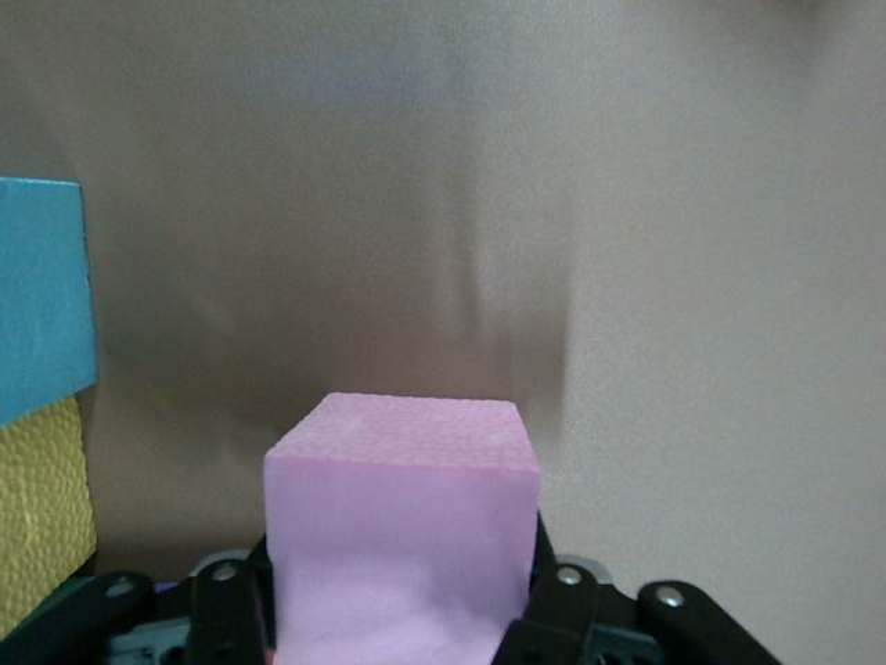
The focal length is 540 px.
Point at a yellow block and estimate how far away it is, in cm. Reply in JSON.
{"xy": [47, 527], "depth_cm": 15.9}
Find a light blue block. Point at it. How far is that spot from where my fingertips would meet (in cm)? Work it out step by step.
Where the fingertips would meet: pixel (413, 541), depth: about 16.4 cm
Light blue block: pixel (47, 329), depth: about 14.5 cm
Forward = object depth - fingertip depth = 14.5 - 16.4 = -1.9 cm
Right of the fingertips: about -9.9 cm
Down from the fingertips: about -6.5 cm
Distance = sqrt(forward^2 + right^2 + down^2) = sqrt((-1.9)^2 + (-9.9)^2 + (-6.5)^2) = 12.0 cm
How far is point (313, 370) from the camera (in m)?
0.17
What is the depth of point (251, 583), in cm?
11.0
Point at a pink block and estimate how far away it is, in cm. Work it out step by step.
Pixel: (402, 499)
Edges: (267, 529), (535, 529)
Apparent size = 535 - 267 = 268 px
Actual size: about 5.6 cm
Distance = focal length * actual size / apparent size = 540 * 5.6 / 268 = 11.3 cm
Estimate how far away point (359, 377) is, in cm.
16.8
